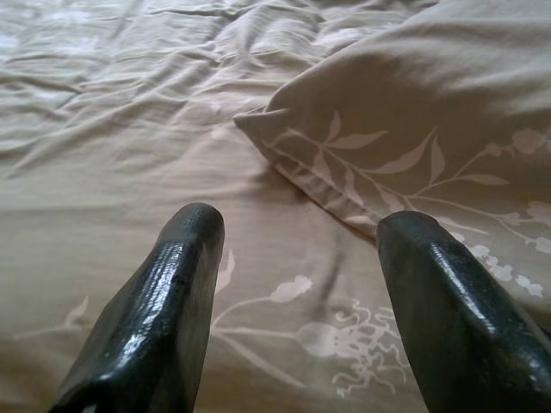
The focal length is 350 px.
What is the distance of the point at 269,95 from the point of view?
40.5cm

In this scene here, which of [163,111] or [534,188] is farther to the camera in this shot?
[163,111]

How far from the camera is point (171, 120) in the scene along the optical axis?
383 mm

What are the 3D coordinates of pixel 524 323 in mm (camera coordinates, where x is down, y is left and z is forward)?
(20, -43, 60)

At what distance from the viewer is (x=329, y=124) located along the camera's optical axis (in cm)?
31.3

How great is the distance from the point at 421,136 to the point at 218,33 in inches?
14.88

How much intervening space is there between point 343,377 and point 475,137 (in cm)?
19.1

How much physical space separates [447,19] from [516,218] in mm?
170

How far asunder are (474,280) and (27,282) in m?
0.307

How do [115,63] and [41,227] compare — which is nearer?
[41,227]

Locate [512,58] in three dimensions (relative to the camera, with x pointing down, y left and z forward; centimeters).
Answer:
(-10.9, -16.9, 24.8)

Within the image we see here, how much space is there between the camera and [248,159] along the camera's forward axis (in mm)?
342

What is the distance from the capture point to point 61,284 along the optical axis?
0.262 m

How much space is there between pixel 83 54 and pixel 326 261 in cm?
45.4

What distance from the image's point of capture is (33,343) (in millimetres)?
241

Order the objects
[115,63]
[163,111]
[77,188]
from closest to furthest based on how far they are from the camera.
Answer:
[77,188]
[163,111]
[115,63]

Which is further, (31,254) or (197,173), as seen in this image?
(197,173)

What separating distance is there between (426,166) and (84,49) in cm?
49.0

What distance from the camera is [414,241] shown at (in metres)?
0.082

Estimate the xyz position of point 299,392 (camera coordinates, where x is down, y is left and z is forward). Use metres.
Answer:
(0.120, -0.012, 0.224)

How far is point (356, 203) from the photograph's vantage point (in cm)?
29.8

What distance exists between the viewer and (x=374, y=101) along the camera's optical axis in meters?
0.286

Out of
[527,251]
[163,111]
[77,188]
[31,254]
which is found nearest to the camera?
[527,251]
